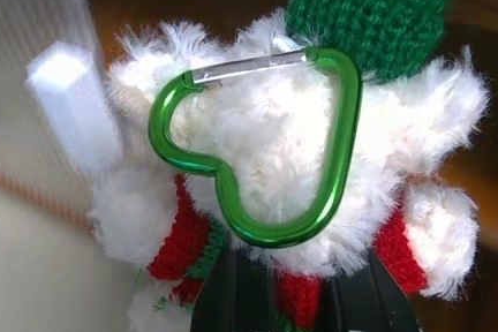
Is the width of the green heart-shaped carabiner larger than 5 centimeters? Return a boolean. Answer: False
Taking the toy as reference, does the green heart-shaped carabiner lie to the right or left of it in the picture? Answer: left
